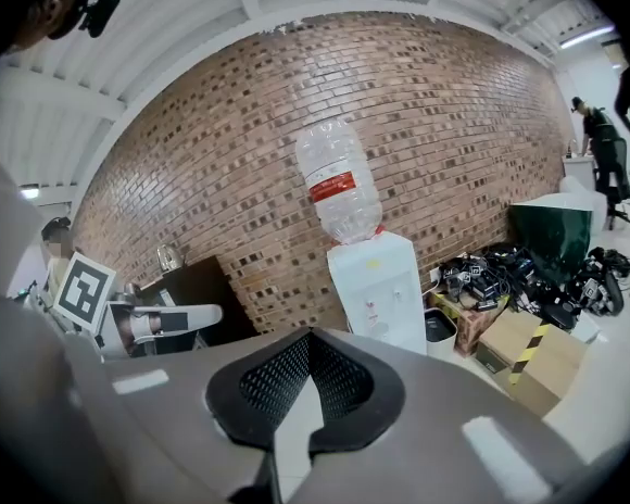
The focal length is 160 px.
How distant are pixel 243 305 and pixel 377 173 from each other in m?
1.169

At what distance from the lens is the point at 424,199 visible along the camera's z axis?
0.844 metres

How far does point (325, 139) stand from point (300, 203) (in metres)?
0.430

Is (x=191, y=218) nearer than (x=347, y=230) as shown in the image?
No

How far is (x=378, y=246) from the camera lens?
0.534 meters

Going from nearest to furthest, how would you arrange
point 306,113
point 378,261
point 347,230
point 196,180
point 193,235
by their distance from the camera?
point 378,261 < point 347,230 < point 306,113 < point 196,180 < point 193,235

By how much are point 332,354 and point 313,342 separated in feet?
0.064

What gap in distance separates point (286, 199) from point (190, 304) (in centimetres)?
73.1

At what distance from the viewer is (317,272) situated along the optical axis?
96.1 cm

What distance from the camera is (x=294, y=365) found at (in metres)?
0.089

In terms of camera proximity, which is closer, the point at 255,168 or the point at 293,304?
the point at 255,168

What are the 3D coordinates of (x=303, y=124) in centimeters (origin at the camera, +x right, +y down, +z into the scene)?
(-6.1, -69.4, 76.2)

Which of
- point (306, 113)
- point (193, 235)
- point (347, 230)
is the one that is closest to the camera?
point (347, 230)

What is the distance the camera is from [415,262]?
505 millimetres

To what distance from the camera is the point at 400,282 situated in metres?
0.526

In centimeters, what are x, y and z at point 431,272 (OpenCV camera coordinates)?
(76.9, 13.1, 94.6)

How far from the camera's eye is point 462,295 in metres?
0.749

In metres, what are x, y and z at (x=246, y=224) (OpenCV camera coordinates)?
(-0.400, -0.161, 0.904)

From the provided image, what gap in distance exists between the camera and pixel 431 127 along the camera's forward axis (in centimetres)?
72.9

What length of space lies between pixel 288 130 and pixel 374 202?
0.651m

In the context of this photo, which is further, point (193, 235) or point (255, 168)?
point (193, 235)

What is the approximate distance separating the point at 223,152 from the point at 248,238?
21.14 inches

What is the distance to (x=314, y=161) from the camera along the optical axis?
49.8 cm
